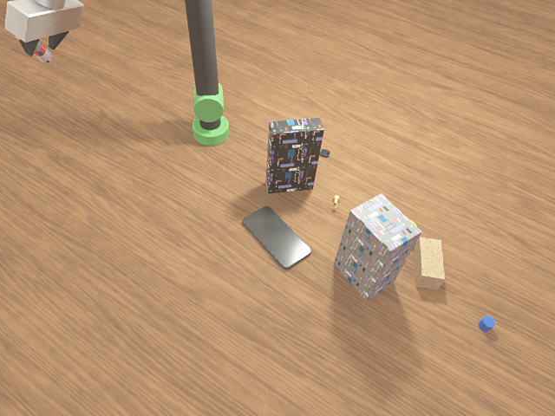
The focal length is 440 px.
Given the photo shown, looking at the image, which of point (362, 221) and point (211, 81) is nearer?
point (362, 221)

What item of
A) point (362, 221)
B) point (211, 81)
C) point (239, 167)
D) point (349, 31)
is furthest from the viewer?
point (349, 31)

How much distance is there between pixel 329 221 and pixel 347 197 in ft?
0.270

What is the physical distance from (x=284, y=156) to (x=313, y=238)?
0.579 feet

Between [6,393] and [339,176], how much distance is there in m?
0.749

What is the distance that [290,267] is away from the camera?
2.758 feet

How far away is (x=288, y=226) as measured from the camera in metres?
0.895

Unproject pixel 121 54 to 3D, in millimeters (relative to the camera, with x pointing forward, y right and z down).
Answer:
(1254, -452, -447)

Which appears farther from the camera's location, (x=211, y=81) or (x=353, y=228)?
(x=211, y=81)

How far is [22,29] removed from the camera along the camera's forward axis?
750mm

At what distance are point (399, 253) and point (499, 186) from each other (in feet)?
1.467

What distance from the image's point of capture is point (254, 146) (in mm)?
1048

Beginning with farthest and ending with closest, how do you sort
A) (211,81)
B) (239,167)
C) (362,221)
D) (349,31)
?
(349,31), (239,167), (211,81), (362,221)

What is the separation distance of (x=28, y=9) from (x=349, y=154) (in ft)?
2.329

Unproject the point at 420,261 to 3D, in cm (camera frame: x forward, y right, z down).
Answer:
(83.1, 26.9, 10.1)

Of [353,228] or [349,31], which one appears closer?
[353,228]

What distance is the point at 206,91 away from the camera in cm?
93.6

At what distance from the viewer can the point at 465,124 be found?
1.144m

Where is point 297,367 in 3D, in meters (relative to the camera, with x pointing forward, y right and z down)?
(0.727, 0.034, 0.265)

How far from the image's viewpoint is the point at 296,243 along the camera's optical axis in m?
0.870

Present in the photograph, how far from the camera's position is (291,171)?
912 mm

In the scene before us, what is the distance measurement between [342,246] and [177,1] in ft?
3.650

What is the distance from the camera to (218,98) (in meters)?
0.959
